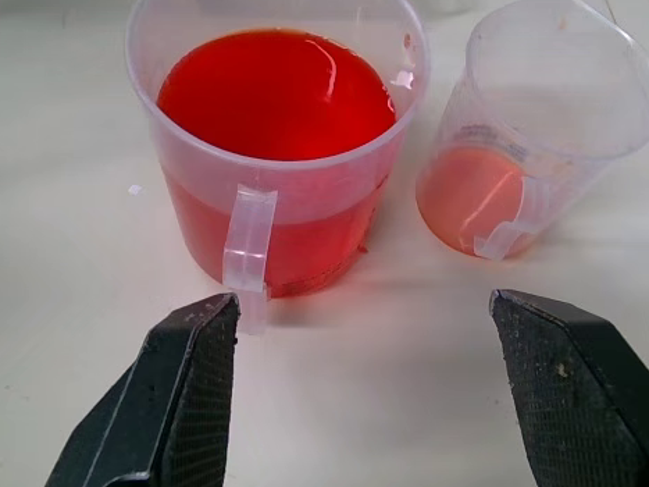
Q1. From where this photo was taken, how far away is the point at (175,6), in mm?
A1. I'd estimate 187 mm.

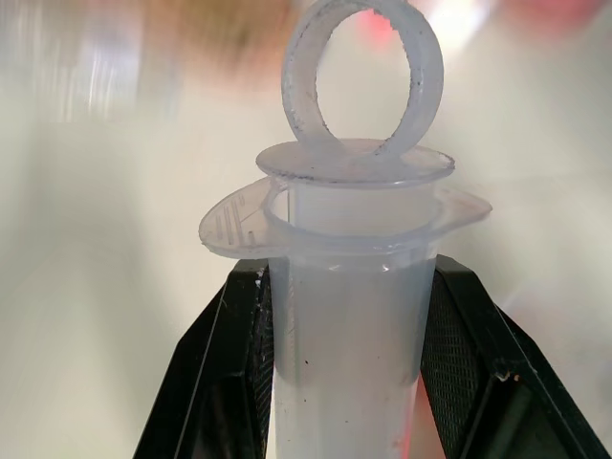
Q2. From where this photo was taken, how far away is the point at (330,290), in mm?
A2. I'd estimate 76 mm.

